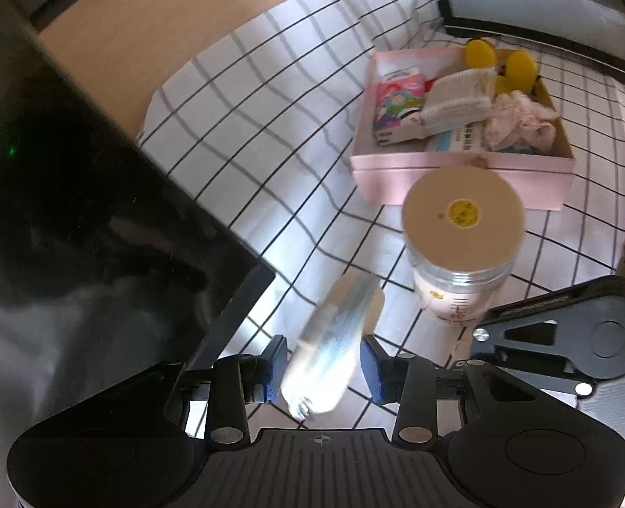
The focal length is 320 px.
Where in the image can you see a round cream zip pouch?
[333, 346]

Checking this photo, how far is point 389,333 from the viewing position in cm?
24.5

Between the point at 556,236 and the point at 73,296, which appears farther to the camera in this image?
the point at 556,236

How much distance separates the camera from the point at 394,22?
14.44 inches

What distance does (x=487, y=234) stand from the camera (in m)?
0.162

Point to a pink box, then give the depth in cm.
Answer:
[392,179], 27.8 cm

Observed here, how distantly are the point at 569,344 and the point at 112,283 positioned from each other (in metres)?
0.210

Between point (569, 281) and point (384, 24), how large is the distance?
1.324 ft

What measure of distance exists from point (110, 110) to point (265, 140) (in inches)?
5.84

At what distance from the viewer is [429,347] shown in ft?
0.743

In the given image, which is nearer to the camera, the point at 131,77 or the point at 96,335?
the point at 96,335

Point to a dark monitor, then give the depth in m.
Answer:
[84, 222], 0.117 m

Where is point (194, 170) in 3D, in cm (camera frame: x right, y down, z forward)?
(-10.7, -7.6, 27.0)

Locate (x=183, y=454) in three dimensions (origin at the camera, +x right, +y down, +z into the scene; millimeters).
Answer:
(-27, 41, 52)

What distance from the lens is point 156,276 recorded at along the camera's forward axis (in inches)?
6.08

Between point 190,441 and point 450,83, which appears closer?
point 190,441

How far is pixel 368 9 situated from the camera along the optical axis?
13.65 inches

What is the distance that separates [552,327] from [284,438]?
0.381 ft

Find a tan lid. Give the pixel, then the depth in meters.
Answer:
(463,247), 0.164 meters

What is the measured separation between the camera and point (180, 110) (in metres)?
0.254

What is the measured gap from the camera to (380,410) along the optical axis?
21.8cm
